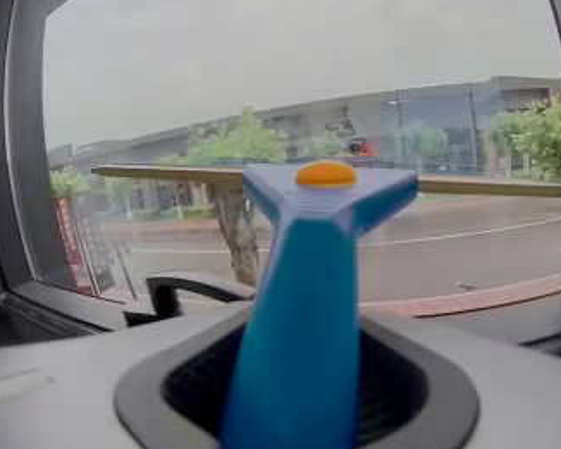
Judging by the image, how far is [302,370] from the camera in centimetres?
6.9

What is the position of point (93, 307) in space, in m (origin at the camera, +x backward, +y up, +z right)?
(-0.301, -0.113, -0.239)

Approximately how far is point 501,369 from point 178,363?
8.3 centimetres

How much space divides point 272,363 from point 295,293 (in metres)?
0.021

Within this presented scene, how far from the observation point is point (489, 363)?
0.054 metres

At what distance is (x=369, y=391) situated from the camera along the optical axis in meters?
0.076

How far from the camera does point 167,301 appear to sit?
241mm

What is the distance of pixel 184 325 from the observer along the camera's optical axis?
82 mm

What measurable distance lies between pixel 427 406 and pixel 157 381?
0.202ft

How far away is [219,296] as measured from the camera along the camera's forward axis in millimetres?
205

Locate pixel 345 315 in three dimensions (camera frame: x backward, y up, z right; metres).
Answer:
(-0.074, -0.027, 0.018)

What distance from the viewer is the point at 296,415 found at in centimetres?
6.3

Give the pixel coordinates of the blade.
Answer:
(472, 186)

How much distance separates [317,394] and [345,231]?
0.050 m

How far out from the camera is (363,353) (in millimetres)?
79
